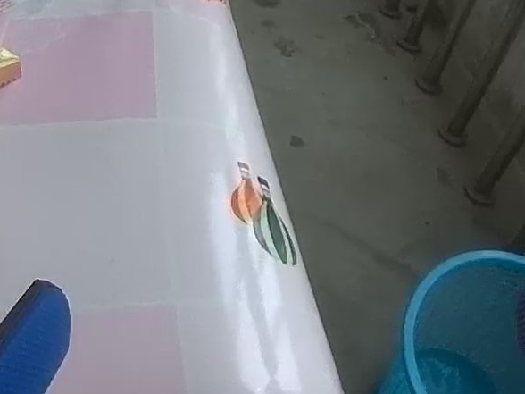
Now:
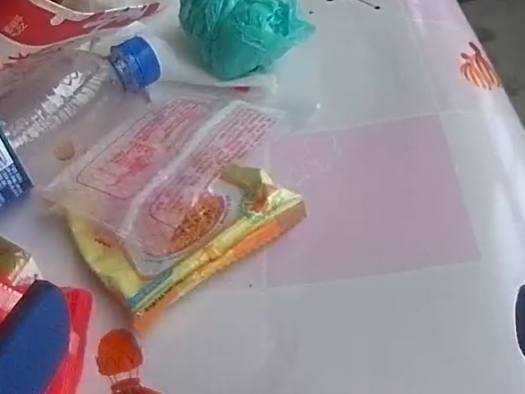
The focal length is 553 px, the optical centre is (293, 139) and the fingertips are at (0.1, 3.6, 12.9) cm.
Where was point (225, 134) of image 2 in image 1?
out of view
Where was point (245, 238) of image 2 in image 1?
out of view
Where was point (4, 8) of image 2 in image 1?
out of view
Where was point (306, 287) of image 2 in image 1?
[10, 127]
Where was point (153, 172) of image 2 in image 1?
out of view
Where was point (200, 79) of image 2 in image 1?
out of view
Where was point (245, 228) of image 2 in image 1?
out of view
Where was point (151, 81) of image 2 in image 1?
out of view
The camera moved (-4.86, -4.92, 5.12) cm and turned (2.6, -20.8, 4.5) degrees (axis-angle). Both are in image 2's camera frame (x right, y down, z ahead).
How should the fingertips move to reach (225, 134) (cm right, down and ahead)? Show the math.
Match in image 1: out of view, so can't triangulate
Depth ≈ 28.2 cm
Right of the camera = (x − centre x) × depth ÷ focal length = (225 − 293) × 28.2 ÷ 553 = -3.5 cm
Down from the camera = (y − centre y) × depth ÷ focal length = (134 − 139) × 28.2 ÷ 553 = -0.3 cm
Offset = (right, down, depth) − fingertips = (-3.5, -0.3, 28.2) − (0.1, 3.6, 12.9) = (-3.6, -3.9, 15.3) cm
If I closed now, would that point be between the fingertips? no
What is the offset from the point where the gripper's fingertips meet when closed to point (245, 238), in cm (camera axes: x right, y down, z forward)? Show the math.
Match in image 1: out of view, so can't triangulate
Depth ≈ 23.6 cm
Right of the camera = (x − centre x) × depth ÷ focal length = (245 − 293) × 23.6 ÷ 553 = -2.0 cm
Down from the camera = (y − centre y) × depth ÷ focal length = (238 − 139) × 23.6 ÷ 553 = 4.2 cm
Offset = (right, down, depth) − fingertips = (-2.0, 4.2, 23.6) − (0.1, 3.6, 12.9) = (-2.1, 0.6, 10.7) cm
If I closed now, would that point be between the fingertips? no
